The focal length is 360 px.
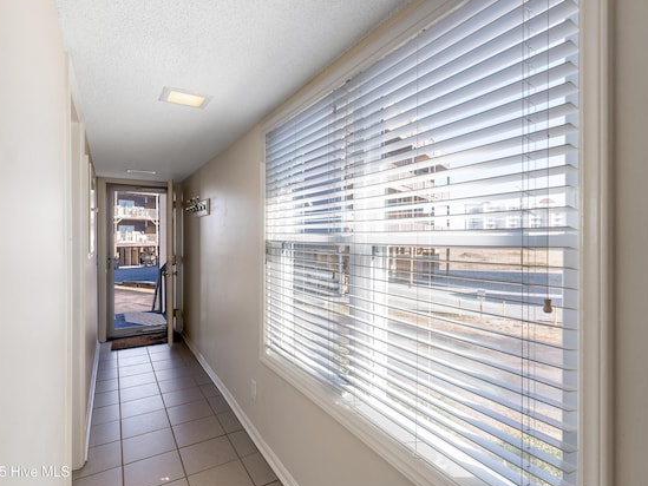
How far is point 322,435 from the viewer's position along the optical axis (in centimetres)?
168

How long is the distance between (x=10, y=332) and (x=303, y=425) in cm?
149

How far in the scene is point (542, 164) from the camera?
831mm

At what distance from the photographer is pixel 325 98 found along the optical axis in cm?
173

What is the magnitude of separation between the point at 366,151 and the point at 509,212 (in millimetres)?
664

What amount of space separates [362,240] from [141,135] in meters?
2.18

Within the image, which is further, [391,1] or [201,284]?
[201,284]

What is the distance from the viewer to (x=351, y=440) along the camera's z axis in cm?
148

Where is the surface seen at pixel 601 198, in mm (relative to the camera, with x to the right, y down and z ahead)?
(554, -88, 685)

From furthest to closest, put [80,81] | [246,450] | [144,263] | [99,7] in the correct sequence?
1. [144,263]
2. [246,450]
3. [80,81]
4. [99,7]

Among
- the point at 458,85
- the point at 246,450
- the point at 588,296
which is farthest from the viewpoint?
the point at 246,450

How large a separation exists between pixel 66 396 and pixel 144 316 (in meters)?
4.80

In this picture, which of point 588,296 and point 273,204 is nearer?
point 588,296

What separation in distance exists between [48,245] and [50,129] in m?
0.38

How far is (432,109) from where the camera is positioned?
3.63ft

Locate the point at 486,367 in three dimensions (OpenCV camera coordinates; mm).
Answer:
(459, 350, 982)

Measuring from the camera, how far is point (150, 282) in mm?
6462

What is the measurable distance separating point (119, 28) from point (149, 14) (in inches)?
7.1

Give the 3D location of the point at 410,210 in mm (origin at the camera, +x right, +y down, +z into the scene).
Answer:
(301, -113, 1225)

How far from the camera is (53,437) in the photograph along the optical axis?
1263mm

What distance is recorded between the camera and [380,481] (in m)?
1.30

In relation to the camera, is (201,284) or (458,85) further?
(201,284)

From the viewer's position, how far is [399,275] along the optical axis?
130 cm
